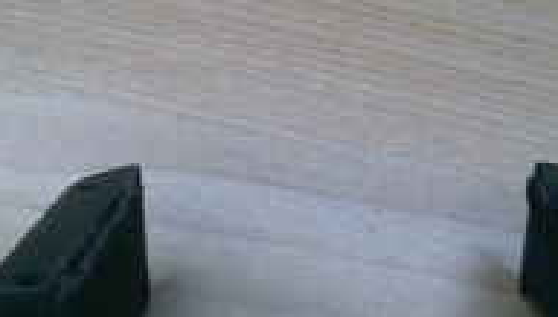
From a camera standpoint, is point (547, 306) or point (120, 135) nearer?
point (547, 306)

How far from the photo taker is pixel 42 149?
0.12 meters

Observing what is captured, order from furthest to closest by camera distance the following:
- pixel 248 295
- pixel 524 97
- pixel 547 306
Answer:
pixel 524 97 > pixel 248 295 > pixel 547 306

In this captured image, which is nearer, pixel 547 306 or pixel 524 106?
pixel 547 306

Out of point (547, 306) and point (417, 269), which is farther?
point (417, 269)

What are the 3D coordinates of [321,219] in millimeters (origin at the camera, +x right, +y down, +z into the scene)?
(8, 11, 113)

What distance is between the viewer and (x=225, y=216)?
0.373 ft

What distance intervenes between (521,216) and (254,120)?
0.173 ft

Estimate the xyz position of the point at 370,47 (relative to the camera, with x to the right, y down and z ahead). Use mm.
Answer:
(19, -23, 133)

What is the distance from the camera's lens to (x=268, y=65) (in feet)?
0.43

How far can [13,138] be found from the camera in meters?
0.12

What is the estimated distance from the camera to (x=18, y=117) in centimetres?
12.5

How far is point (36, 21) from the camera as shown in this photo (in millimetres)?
138

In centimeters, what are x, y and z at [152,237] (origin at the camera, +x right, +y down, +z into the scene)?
(-2.2, 1.4, 11.2)

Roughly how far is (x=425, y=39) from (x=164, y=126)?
0.06 meters

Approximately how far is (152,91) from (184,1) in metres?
0.03

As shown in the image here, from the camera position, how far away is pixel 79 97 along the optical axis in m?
0.13

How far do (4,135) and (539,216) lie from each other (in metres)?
0.10

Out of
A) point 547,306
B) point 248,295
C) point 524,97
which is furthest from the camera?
point 524,97

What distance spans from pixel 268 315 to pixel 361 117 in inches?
1.71

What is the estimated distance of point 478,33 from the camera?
135mm

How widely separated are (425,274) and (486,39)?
5.6 centimetres

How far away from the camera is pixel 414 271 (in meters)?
0.11
